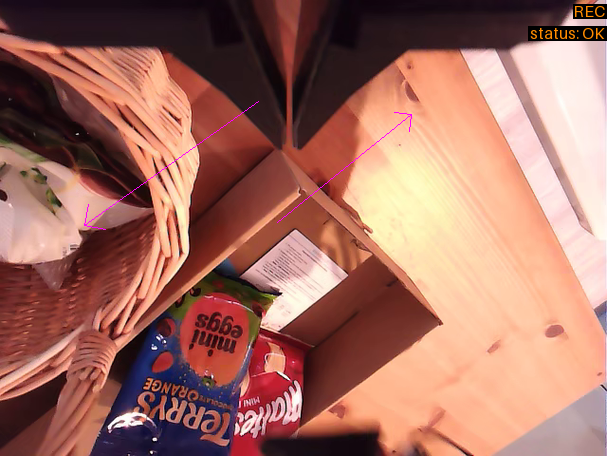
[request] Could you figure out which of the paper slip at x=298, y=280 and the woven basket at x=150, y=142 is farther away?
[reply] paper slip
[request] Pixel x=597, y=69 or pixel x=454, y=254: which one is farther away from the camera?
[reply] pixel x=454, y=254
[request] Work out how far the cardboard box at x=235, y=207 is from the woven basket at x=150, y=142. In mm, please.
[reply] 129
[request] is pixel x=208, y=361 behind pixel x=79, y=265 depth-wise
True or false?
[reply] True
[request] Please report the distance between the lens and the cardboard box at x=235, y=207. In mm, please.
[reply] 302
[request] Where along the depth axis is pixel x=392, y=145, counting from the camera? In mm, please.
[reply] 346
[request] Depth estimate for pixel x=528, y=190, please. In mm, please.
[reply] 407
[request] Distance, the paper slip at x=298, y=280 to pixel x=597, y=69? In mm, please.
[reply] 303
